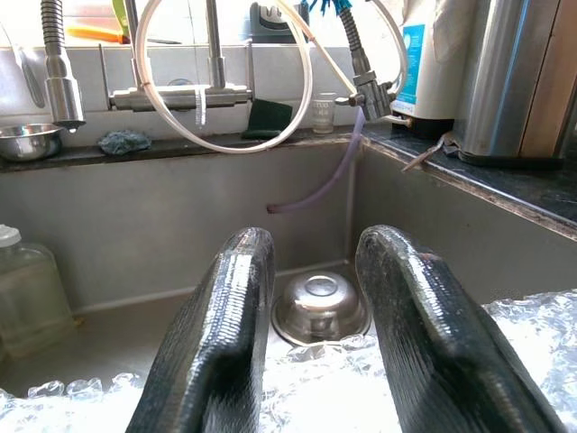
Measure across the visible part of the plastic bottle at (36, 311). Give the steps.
True size ≈ 14.1 cm
Endpoints: (36, 244), (36, 350)
Apparent size = 350 - 244 = 106 px
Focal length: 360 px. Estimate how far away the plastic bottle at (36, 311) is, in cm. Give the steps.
Depth = focal length * true size / apparent size = 360 * 14.1 / 106 = 47.9 cm
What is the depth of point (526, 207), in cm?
30.6
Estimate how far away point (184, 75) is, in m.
0.508
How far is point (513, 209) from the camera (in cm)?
31.4
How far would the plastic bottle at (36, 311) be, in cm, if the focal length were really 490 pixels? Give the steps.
Depth = focal length * true size / apparent size = 490 * 14.1 / 106 = 65.2 cm
